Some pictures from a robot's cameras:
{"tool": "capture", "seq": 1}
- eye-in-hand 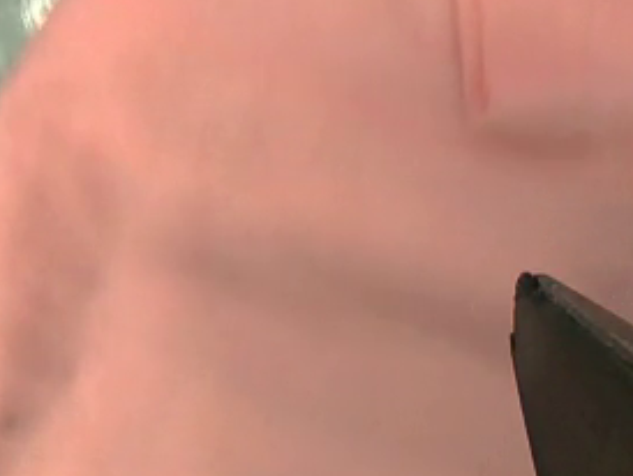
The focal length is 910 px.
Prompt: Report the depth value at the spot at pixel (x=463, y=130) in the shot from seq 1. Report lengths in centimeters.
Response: 21.9 cm

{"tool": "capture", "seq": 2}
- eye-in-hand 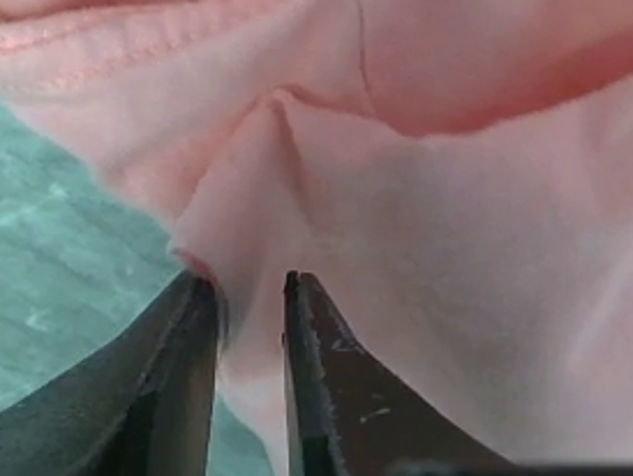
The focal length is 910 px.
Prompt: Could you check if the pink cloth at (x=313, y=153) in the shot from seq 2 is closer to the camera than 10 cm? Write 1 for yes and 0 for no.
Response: 0

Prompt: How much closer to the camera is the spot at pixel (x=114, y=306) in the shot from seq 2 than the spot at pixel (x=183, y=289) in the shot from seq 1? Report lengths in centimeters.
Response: 4.5 cm

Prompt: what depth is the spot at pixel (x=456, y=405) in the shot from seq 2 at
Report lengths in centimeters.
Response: 18.1 cm

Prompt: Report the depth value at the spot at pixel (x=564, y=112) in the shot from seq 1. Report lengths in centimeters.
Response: 21.7 cm

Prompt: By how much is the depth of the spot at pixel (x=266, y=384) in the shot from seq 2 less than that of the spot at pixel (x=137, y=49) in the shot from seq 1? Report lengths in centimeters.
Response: 3.4 cm

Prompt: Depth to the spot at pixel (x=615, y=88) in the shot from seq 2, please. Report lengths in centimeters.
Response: 14.3 cm

